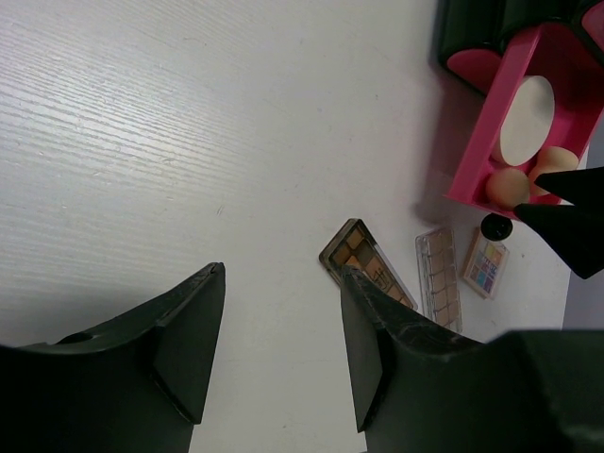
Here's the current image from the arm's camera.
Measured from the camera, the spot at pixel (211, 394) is 0.274 m away.
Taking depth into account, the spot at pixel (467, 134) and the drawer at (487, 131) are 0.103 m apart.
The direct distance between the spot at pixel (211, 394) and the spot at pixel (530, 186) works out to 0.388 m.
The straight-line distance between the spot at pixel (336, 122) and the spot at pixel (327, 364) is 0.216 m.
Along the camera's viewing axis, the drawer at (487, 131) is 0.335 m out.
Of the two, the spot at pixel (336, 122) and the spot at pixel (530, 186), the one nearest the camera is the spot at pixel (336, 122).
